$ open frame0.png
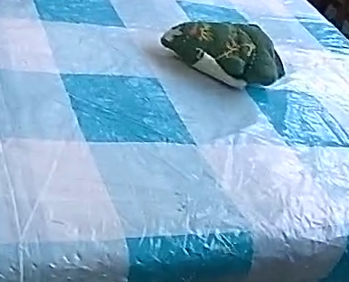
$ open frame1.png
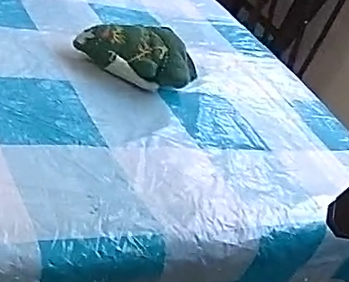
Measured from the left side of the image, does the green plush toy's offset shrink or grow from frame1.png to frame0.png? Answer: Grow
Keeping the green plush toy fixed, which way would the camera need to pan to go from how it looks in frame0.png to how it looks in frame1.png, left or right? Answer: Right
